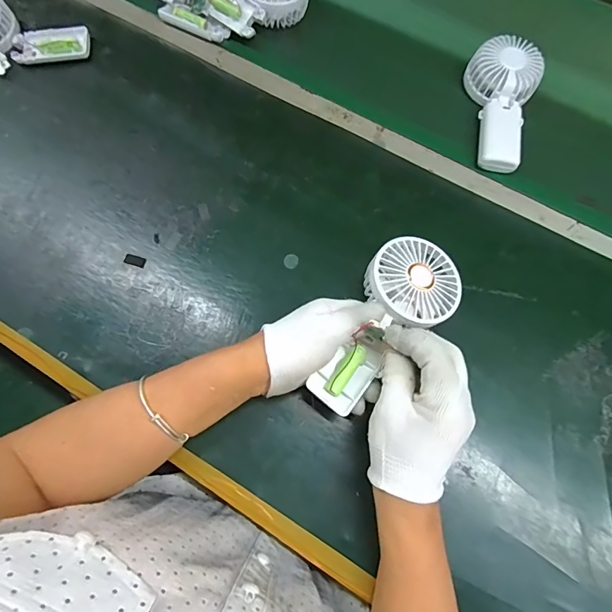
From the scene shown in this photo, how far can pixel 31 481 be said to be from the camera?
0.307m

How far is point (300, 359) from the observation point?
331 millimetres

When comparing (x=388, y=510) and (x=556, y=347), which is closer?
(x=388, y=510)

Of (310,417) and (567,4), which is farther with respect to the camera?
(567,4)

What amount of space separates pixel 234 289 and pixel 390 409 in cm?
20.3

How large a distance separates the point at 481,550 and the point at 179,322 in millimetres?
344

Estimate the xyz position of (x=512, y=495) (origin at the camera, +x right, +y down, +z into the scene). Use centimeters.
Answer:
(18.5, 16.9, 37.8)

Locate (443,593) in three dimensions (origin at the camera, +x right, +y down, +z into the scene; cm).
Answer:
(10.2, 21.3, 31.5)

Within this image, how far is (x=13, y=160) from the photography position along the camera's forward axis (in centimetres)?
45.9

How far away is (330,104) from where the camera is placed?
1.669 feet

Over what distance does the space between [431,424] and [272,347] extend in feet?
0.431

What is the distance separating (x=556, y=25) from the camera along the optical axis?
22.82 inches

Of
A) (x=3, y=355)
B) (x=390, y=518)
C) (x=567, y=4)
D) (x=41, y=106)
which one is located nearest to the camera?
(x=390, y=518)

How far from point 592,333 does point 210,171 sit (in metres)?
0.443

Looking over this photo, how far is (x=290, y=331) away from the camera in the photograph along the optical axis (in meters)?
0.331

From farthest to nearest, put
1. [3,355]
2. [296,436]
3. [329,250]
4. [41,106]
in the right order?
[3,355], [41,106], [329,250], [296,436]

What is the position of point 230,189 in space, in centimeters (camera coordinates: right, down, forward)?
(-8.8, -13.5, 46.0)

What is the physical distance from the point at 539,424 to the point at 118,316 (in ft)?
1.396

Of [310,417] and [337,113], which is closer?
[310,417]

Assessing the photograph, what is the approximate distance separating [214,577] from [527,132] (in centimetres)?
66.6

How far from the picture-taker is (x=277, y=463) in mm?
386

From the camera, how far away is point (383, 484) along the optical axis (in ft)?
1.024

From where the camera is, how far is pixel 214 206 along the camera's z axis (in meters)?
0.453
